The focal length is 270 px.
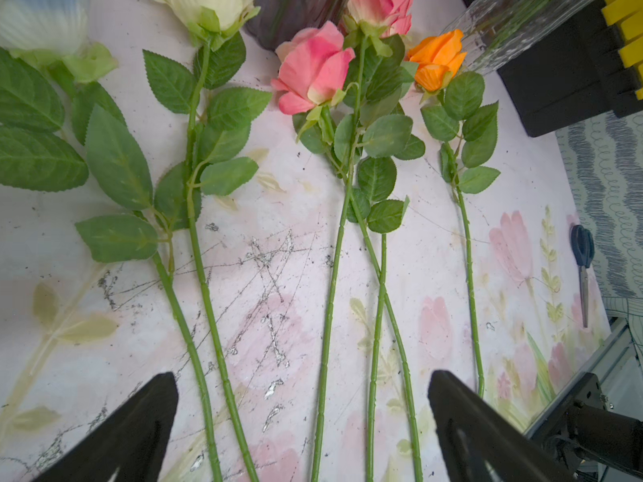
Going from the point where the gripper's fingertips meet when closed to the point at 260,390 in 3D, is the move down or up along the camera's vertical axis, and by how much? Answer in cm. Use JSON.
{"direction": "down", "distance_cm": 6.1}

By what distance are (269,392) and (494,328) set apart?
311mm

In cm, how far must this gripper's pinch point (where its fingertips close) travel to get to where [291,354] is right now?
14.0

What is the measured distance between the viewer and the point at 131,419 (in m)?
0.070

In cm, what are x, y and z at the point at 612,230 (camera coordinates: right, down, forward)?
(58.1, -2.1, 58.6)

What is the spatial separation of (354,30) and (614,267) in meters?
0.699

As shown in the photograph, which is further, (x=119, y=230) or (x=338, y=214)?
(x=338, y=214)

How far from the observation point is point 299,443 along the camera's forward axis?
0.731 feet

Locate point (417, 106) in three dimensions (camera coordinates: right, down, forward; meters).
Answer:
(0.123, -0.164, 0.357)

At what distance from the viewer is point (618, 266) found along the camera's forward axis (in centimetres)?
59.2

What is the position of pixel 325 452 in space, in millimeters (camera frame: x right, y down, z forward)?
(2, 167, 233)

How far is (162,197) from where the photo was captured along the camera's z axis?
190 mm

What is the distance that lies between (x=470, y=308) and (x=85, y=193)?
0.402 meters

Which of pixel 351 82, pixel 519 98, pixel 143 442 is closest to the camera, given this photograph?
pixel 143 442

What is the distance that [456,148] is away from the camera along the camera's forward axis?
38.3 centimetres

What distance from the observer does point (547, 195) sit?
0.505m

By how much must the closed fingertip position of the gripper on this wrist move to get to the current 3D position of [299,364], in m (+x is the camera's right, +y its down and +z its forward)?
(-0.013, 0.049, 0.135)

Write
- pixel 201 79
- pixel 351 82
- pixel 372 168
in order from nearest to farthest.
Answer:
pixel 201 79 → pixel 351 82 → pixel 372 168

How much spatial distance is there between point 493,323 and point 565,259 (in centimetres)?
24.6

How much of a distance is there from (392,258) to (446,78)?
8.49 inches

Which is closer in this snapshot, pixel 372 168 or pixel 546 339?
pixel 372 168

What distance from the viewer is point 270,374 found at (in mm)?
217

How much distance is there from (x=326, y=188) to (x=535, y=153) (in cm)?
45.1

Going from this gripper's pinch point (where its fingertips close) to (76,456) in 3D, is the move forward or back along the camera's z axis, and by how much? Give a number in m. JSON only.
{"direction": "back", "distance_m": 0.038}

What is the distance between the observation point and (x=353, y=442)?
0.812 ft

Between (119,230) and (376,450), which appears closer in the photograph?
(119,230)

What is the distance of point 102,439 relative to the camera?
0.205ft
